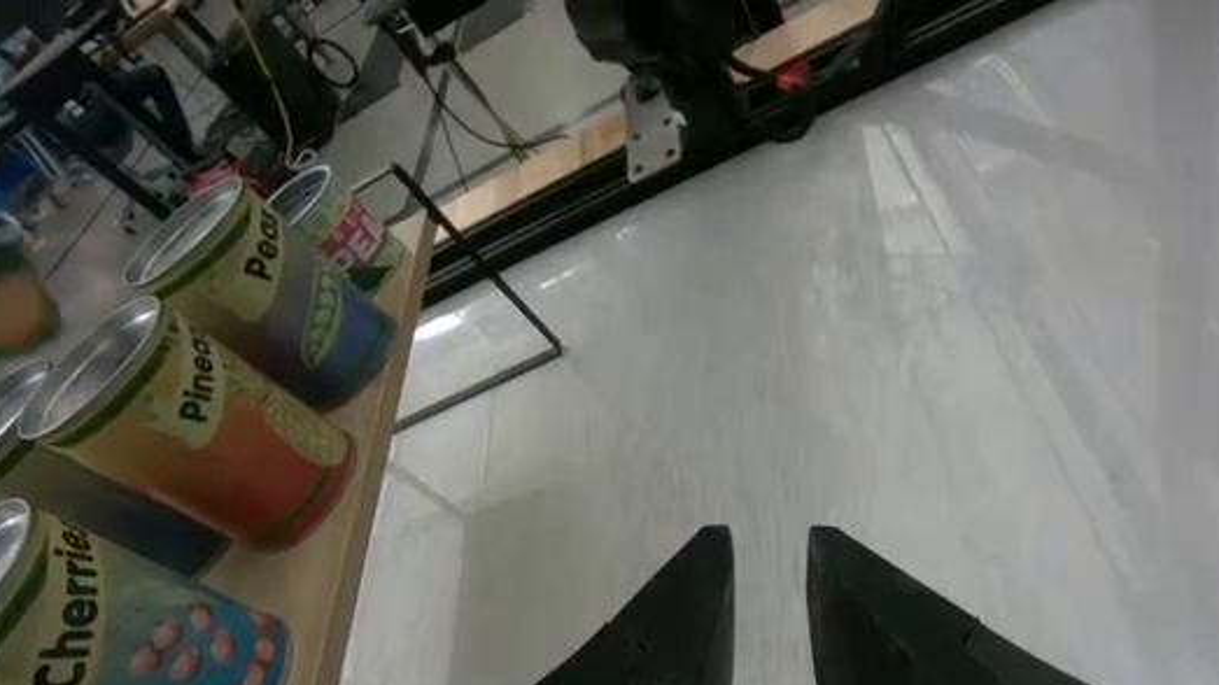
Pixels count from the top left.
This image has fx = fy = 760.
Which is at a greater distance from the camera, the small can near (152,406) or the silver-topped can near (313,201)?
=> the silver-topped can
